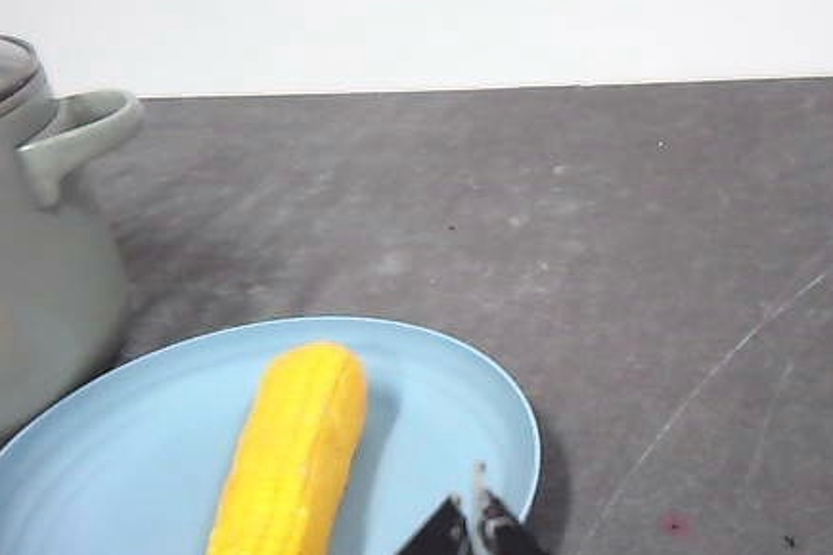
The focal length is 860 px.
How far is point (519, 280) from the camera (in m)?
0.457
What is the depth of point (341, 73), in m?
0.785
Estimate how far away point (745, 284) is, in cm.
43.4
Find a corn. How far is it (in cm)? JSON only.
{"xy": [269, 544], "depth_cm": 25.6}
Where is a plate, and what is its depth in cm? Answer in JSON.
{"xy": [77, 544], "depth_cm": 30.4}
